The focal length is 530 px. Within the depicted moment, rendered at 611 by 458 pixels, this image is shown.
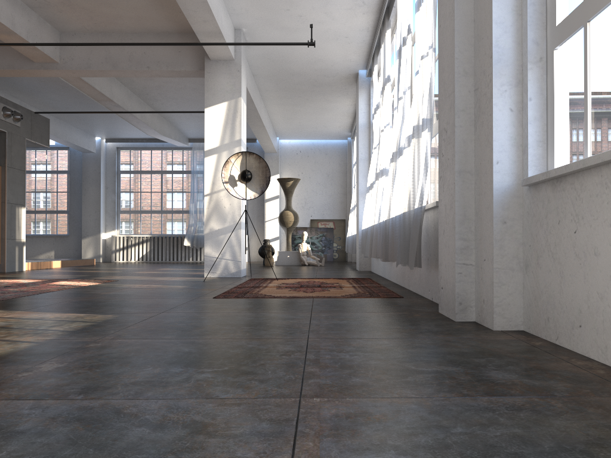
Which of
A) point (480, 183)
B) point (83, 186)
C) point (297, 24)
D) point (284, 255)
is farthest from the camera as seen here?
point (83, 186)

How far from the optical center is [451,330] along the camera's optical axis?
3.05 meters

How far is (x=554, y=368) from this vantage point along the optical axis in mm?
2105

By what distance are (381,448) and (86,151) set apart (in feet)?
57.1

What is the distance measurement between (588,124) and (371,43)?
7120mm

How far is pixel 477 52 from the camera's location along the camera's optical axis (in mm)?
3362

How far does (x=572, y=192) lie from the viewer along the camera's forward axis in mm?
2457

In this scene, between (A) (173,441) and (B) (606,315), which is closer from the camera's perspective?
(A) (173,441)

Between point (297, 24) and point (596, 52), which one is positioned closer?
point (596, 52)

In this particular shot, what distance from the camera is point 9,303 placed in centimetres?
457

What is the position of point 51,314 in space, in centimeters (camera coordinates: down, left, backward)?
(53, 199, -380)

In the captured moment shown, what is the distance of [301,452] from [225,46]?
756cm

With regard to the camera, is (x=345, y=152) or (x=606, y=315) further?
(x=345, y=152)

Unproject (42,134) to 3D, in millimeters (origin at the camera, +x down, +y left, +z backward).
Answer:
(-2311, 6216, -11507)

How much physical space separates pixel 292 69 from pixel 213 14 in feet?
12.2

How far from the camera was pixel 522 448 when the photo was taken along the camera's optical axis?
127 cm

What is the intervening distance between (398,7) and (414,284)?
11.7 ft

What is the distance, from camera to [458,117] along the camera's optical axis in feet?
11.3

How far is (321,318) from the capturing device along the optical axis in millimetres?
3588

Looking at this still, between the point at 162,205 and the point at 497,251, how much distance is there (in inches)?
615

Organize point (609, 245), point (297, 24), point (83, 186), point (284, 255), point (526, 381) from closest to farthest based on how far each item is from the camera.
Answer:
point (526, 381) → point (609, 245) → point (297, 24) → point (284, 255) → point (83, 186)

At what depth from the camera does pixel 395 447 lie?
1277 mm

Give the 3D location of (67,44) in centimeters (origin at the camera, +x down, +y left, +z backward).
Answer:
(-276, 366, -742)
